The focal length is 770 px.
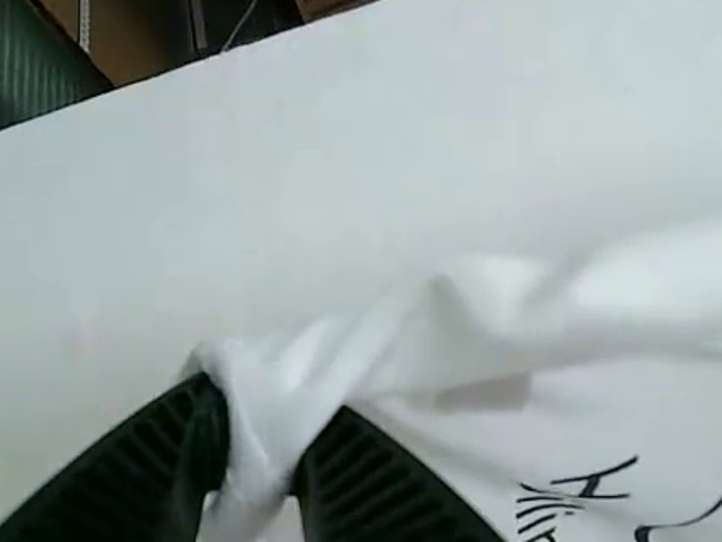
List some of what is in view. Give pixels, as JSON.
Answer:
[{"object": "white shirt", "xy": [309, 369]}]

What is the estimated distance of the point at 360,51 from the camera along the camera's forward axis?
41.2 centimetres

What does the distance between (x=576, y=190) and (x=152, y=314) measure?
0.21 meters

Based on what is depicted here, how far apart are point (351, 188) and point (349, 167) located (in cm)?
1.1

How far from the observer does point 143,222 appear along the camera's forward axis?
15.69 inches

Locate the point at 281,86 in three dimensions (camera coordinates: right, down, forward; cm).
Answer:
(-4.2, -9.9, 41.3)

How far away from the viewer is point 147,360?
370mm

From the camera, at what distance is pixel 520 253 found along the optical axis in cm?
36.1

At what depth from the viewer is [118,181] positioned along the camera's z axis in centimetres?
41.1

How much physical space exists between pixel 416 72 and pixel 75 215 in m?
0.20

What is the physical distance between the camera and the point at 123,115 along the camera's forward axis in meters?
0.43

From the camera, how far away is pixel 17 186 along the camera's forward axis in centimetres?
42.3

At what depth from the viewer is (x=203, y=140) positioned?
0.41m

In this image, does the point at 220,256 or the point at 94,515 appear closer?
the point at 94,515

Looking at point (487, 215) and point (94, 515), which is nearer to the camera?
point (94, 515)

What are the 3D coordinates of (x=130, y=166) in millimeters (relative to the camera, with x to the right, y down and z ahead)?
(-126, -57, 414)

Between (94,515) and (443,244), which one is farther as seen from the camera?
(443,244)

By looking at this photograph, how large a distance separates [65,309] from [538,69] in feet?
0.87
